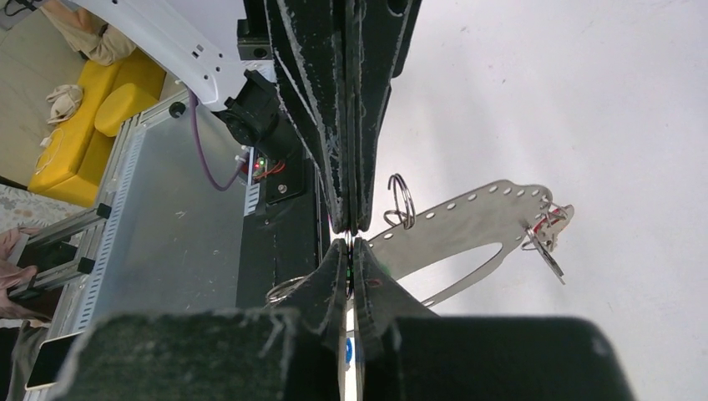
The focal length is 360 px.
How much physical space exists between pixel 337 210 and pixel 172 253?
1.885 ft

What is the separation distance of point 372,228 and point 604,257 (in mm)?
245

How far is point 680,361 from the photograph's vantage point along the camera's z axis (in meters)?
0.279

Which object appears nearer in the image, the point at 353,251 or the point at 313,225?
the point at 353,251

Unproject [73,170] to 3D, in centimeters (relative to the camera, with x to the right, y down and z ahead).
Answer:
(-159.8, -19.2, 202.6)

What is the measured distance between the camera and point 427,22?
1.950ft

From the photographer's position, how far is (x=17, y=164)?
7.145ft

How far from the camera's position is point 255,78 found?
1.710ft

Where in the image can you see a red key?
[547, 223]

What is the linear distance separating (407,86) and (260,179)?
27.7cm

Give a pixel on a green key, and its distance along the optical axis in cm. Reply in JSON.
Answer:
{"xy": [346, 273], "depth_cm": 10.7}

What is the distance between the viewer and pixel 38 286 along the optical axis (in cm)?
73.1

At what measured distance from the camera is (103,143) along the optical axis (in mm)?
2223

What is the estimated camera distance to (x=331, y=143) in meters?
0.127

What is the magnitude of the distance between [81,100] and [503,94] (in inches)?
112.93

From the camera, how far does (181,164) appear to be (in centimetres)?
73.1

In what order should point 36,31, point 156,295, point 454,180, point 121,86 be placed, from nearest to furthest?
point 454,180 < point 156,295 < point 121,86 < point 36,31

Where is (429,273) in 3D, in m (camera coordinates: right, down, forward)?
(0.083, 0.077, 0.400)

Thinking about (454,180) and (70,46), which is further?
(70,46)
